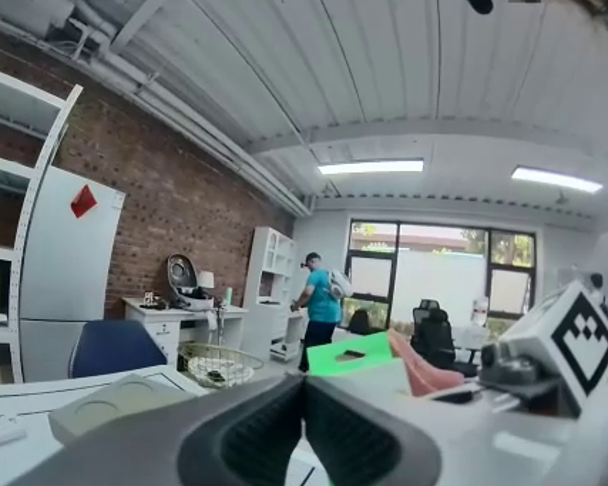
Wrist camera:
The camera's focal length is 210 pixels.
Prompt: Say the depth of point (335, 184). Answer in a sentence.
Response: In this image, the depth of point (335, 184) is roughly 375 cm.

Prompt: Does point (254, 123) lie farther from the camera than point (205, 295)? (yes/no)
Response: yes

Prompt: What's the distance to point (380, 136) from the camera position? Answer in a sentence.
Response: Looking through the camera, point (380, 136) is about 206 cm away.

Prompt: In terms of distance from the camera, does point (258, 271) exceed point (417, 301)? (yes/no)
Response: no

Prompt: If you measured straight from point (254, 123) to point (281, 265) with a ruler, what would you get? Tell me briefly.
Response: Straight-line distance, point (254, 123) to point (281, 265): 216 cm.

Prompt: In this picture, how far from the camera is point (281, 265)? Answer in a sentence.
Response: The range from the camera to point (281, 265) is 355 cm.

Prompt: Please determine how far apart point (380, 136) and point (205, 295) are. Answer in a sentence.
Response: distance from point (380, 136) to point (205, 295) is roughly 238 cm

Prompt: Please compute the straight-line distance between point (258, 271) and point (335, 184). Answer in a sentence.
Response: From point (258, 271) to point (335, 184) it is 201 cm.

